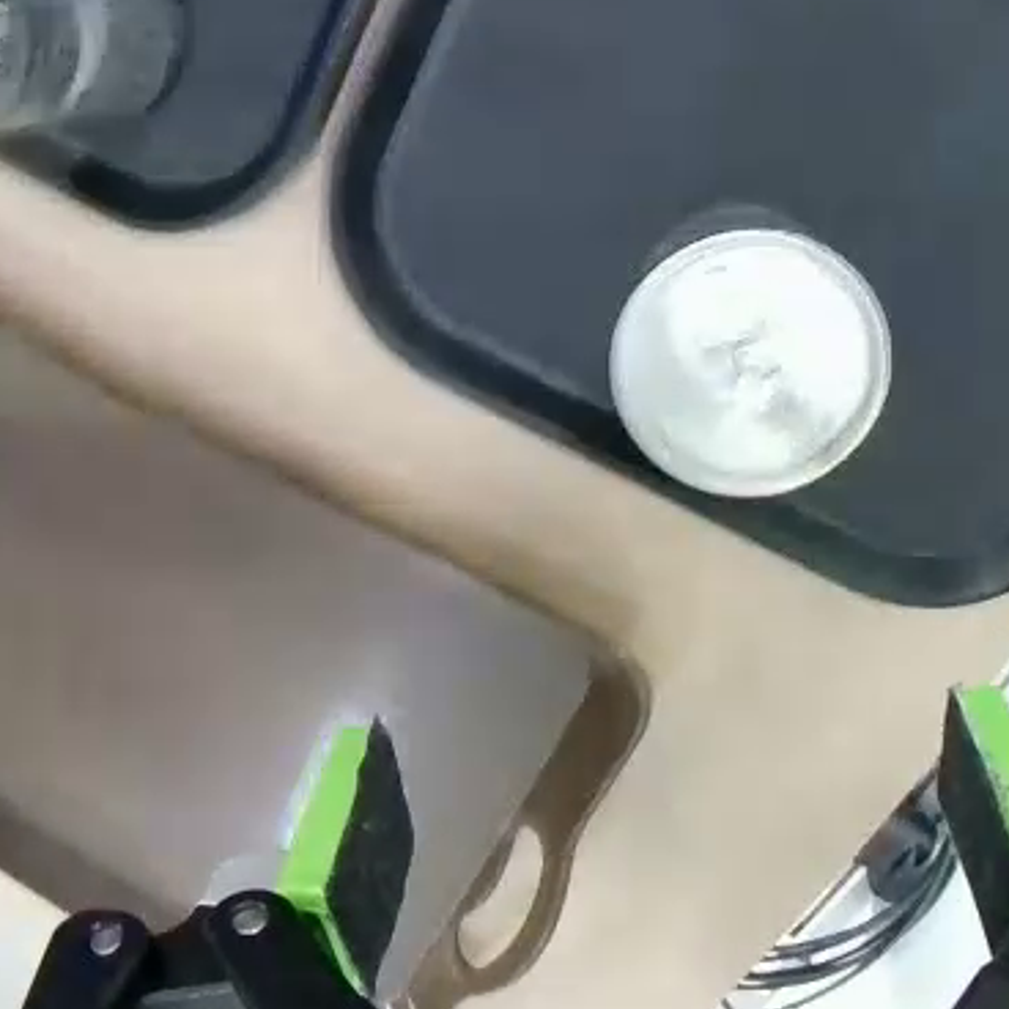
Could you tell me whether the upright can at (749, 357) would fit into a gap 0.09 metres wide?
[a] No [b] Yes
[b] Yes
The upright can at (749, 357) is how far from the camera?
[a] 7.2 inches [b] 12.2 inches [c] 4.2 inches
[a] 7.2 inches
